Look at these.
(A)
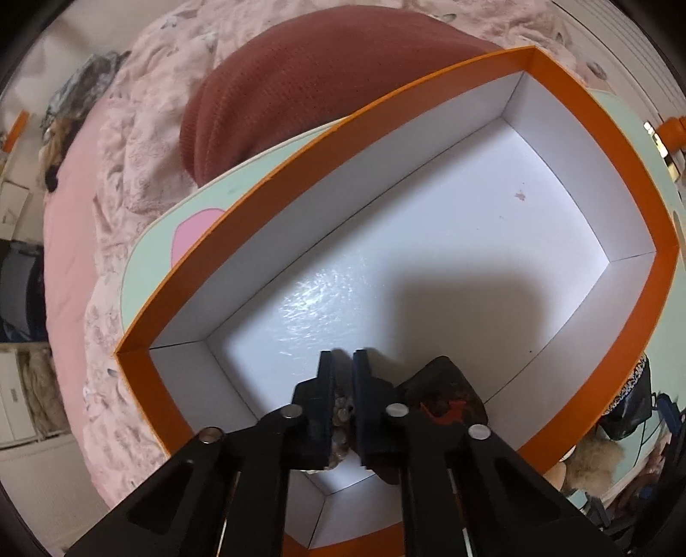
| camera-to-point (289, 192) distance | 9 centimeters |
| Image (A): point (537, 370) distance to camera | 10 centimeters |
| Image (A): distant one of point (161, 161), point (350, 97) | point (161, 161) |
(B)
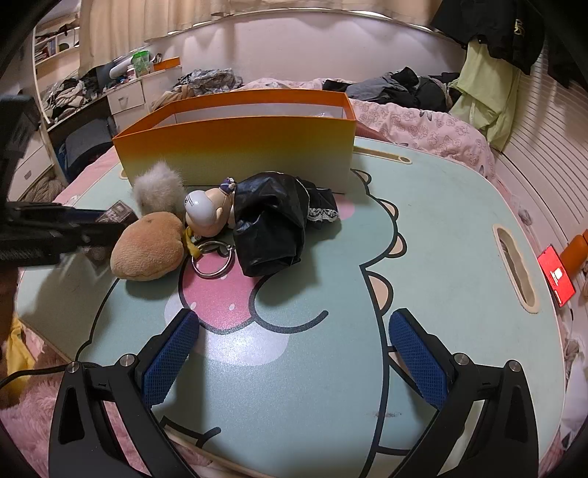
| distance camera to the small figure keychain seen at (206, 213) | 13 centimeters |
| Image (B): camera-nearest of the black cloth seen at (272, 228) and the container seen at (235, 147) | the black cloth |
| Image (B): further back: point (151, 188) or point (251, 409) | point (151, 188) |
